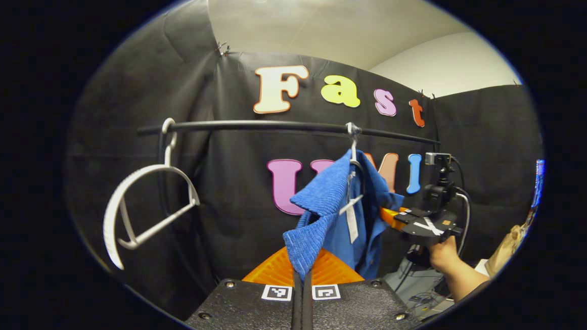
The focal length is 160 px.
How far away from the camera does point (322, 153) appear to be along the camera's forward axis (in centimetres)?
71.9

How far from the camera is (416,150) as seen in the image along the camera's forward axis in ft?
2.590

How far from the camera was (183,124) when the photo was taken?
0.228m

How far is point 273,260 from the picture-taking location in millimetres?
102

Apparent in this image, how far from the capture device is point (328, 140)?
2.357ft

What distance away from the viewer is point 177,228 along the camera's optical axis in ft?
1.240

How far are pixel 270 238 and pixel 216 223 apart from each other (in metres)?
0.257

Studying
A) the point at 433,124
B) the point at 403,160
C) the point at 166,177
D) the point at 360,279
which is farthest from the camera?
the point at 433,124

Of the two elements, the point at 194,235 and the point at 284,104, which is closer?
the point at 194,235

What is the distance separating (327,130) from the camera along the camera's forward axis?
315 millimetres

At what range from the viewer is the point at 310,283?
7.2 centimetres

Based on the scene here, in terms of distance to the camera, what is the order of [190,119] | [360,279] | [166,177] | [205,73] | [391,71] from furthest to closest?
[391,71]
[205,73]
[190,119]
[166,177]
[360,279]

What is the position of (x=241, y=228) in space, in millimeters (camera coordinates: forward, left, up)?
(638, 231, -314)

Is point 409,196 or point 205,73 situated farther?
point 409,196

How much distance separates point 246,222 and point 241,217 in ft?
0.111

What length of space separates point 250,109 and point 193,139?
30.5 centimetres

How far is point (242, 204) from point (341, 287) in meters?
0.655

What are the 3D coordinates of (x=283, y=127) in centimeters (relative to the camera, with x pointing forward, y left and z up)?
(28.5, 1.9, 7.8)

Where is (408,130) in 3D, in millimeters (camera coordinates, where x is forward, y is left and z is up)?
(828, -734, 258)

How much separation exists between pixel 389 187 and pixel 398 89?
2.607 ft

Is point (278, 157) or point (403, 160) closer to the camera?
point (278, 157)

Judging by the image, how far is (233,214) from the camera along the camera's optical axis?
2.087ft

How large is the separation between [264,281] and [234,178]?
2.065 feet
